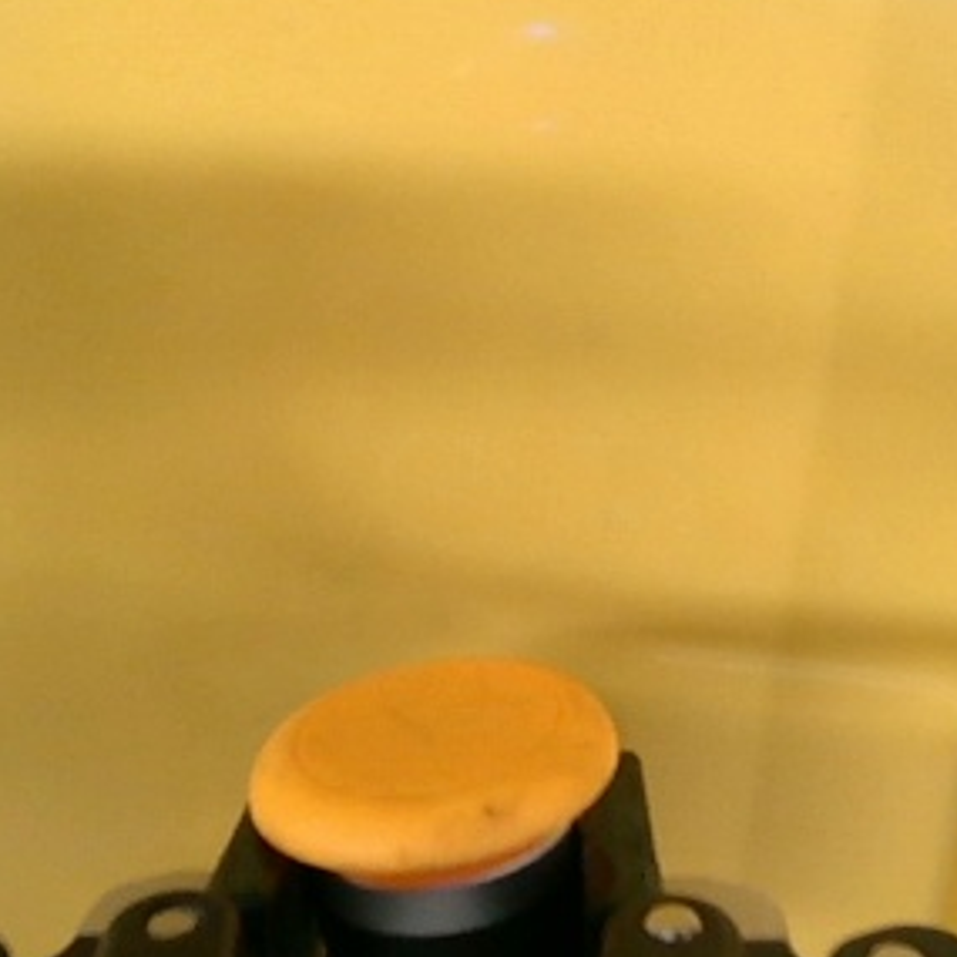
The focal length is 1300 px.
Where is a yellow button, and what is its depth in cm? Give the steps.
Pixel: (441, 777)
Edges: (253, 773), (612, 773)
Size in the image = 612 - 253 = 359 px
True size ≈ 3.7 cm
Depth = focal length * true size / size in the image = 1300 * 3.7 / 359 = 13.4 cm
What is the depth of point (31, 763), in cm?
18.8
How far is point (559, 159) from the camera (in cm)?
15.9
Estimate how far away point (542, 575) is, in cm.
17.6
